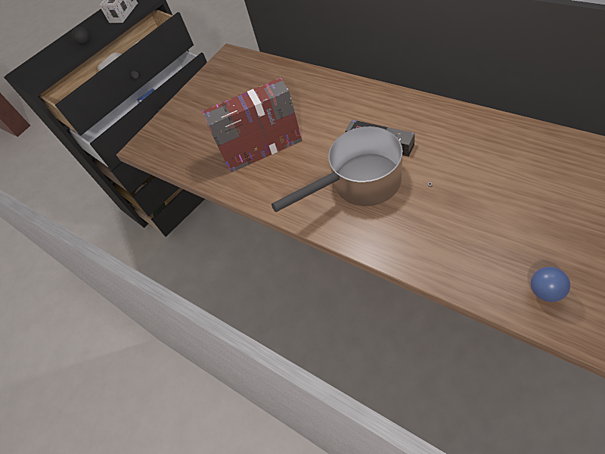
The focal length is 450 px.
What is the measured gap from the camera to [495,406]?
1518 millimetres

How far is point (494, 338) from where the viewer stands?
1639 millimetres

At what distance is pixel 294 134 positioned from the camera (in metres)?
1.21

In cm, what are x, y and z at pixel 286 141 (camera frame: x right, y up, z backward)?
(-4.2, 22.8, -121.8)

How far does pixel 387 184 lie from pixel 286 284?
0.99 metres

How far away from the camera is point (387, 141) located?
1097 mm

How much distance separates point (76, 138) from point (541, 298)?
1.67 metres

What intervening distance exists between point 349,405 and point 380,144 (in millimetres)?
749

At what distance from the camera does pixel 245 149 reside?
3.875ft

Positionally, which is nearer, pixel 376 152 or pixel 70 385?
pixel 376 152

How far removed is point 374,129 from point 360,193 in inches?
6.68

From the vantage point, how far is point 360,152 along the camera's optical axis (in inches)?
45.66

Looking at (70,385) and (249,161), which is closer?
(249,161)

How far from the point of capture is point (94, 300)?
205.4 cm

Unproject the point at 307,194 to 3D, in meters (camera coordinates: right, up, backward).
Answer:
(0.011, 0.071, -1.004)

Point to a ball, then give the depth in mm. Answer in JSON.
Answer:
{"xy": [550, 284], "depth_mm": 833}

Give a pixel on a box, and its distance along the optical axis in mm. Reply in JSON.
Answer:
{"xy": [254, 124], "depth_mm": 1132}

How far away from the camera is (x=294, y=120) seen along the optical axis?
117.4 cm

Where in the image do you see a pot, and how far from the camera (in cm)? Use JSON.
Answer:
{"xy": [358, 163], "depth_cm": 115.3}

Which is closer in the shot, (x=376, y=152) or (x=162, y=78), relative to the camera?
(x=376, y=152)
